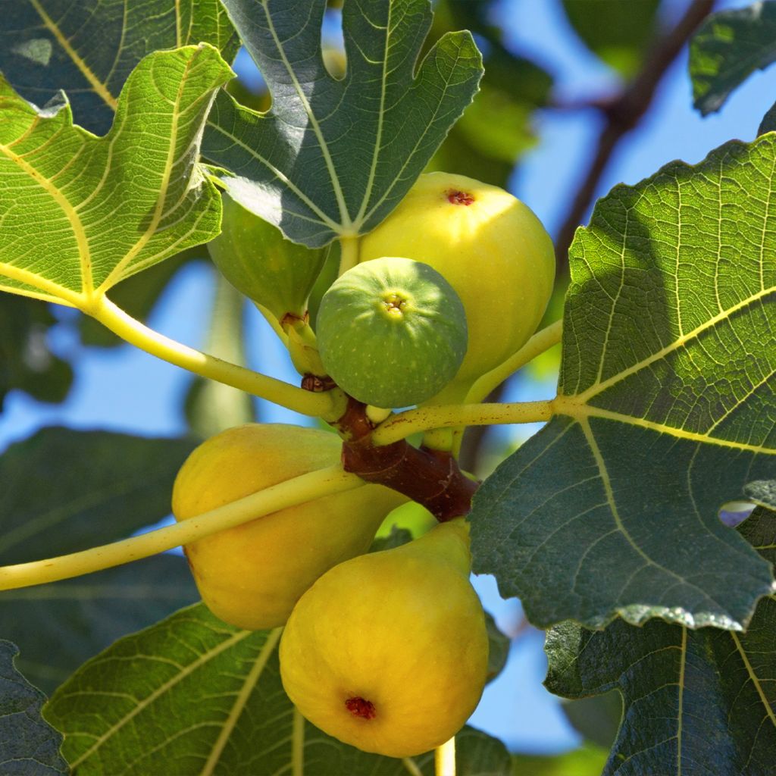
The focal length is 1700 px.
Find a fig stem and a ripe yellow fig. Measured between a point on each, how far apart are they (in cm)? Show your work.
Fig stem: at (213, 364), depth ≈ 39.4 cm
Ripe yellow fig: at (389, 646), depth ≈ 38.2 cm
Gap across the image ≈ 7.6 cm
Depth gap = 39.4 - 38.2 = 1.2 cm
Straight-line distance = √(gap across the image² + depth gap²) = √(7.6² + 1.2²) = 7.7 cm
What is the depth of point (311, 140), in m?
0.430
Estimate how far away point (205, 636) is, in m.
0.502
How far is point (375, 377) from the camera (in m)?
0.364
